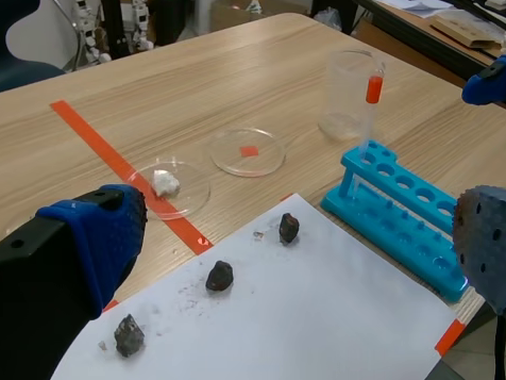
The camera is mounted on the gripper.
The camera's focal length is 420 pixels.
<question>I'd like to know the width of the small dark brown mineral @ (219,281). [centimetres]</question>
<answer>2.3 centimetres.</answer>
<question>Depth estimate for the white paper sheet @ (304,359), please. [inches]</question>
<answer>13.0 inches.</answer>
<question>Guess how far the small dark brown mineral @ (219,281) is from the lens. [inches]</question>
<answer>14.2 inches.</answer>
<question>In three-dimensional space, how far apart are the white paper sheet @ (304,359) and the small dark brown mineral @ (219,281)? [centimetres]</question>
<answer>9.5 centimetres.</answer>
